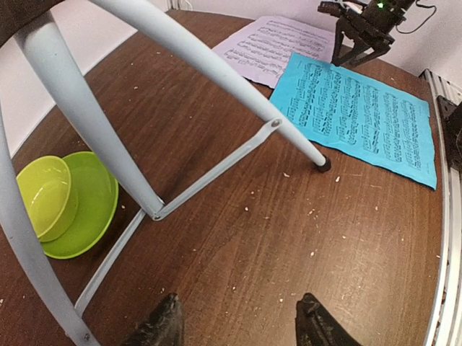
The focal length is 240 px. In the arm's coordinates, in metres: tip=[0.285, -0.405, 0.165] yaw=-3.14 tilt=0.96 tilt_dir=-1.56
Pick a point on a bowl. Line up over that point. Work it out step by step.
Bowl: at (48, 192)
Spot straight below the gripper: (241, 309)
Gap right in the image ~ -0.264 m
Gap up in the image ~ 0.117 m
Image right, in the arm's axes = (cos(yaw), sin(yaw)) = (cos(-3.14), sin(-3.14)) = (-1.000, -0.002)
Image up, in the arm's axes = (-sin(yaw), cos(yaw)) = (0.002, -1.000)
Move = gap right * image right + gap up * image up = -0.264 * (-1.000, -0.002) + 0.117 * (0.002, -1.000) = (0.264, -0.116) m
Target = tip + move = (0.285, -0.405) + (0.264, -0.116) = (0.549, -0.521) m
Distance to move = sqrt(0.264**2 + (-0.116)**2) = 0.288 m
Lined up to begin with (within 0.02 m)? 0.288 >= 0.02, so no
